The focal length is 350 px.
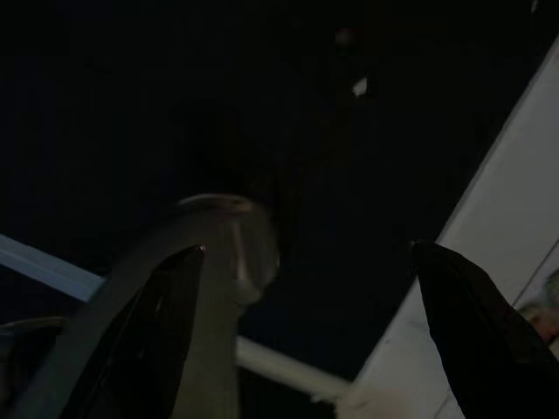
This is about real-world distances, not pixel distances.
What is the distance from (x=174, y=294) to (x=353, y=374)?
24.58 inches

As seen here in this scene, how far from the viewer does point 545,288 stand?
583 mm

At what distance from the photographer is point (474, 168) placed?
56.9 cm

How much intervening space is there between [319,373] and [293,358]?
0.176ft

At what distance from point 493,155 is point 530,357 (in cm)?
60.3

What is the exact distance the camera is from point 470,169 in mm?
570

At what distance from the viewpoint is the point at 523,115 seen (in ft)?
1.84

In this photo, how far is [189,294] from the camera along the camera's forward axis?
0.321 ft

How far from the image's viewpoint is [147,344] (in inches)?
2.69

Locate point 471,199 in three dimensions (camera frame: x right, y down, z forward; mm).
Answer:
(315, -10, 578)

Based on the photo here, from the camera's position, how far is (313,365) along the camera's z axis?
61.6 centimetres

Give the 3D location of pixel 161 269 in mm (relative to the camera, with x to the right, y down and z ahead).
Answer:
(-31, 17, 91)

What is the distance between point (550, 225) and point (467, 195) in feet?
0.46

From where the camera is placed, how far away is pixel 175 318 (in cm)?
8.4

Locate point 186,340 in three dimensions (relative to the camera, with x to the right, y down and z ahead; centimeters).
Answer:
(-2.7, 3.8, 9.9)

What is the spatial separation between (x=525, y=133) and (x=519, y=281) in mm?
245

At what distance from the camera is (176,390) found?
8.7 cm

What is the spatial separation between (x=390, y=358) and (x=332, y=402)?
133 millimetres
